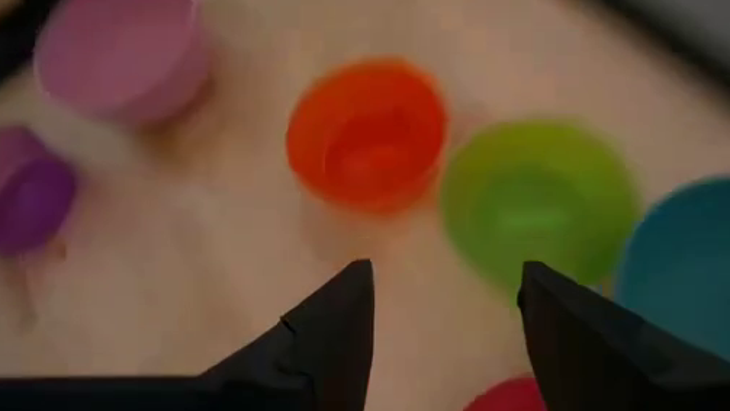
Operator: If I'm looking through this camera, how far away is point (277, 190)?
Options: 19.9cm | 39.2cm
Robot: 39.2cm
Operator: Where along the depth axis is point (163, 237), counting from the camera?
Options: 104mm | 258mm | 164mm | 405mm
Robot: 405mm
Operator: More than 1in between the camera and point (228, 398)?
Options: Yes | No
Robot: Yes
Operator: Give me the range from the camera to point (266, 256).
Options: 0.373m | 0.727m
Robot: 0.373m
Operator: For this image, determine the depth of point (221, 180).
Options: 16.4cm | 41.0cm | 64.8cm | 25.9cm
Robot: 41.0cm
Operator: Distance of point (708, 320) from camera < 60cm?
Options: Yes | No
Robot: Yes
